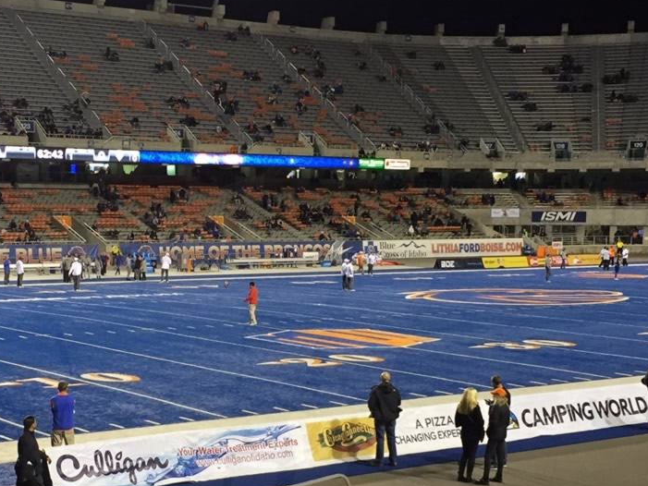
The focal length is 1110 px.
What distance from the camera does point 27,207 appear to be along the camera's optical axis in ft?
233

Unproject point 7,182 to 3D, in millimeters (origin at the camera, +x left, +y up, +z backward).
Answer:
(21745, 4215, -75168)

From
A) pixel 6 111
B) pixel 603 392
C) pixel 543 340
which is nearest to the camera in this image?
pixel 603 392

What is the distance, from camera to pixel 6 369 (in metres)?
27.4

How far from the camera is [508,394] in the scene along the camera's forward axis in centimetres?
2078

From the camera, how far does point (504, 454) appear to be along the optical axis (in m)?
18.3

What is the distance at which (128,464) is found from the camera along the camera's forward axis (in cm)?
1651

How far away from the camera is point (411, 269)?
71487 millimetres

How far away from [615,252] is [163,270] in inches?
1063

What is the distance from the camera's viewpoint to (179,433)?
17.0 meters

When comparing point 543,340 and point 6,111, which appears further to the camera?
point 6,111

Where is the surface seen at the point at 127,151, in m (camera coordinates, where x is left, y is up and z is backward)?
(13.73, 6.40, -77.12)

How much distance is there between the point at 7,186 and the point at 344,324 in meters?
42.2

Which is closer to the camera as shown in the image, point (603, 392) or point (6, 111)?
point (603, 392)

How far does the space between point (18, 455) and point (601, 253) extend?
66.9 meters

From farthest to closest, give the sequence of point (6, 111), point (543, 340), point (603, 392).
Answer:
1. point (6, 111)
2. point (543, 340)
3. point (603, 392)

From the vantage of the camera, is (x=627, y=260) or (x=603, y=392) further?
(x=627, y=260)

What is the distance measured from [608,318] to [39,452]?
30.8 m

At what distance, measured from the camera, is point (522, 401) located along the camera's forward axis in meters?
21.2

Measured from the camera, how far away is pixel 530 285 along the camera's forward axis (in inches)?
2321

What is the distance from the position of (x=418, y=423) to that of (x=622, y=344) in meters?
16.5

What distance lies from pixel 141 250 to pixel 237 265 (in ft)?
21.4

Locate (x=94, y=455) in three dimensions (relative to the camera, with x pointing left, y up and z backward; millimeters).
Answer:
(3438, -3186, -16264)
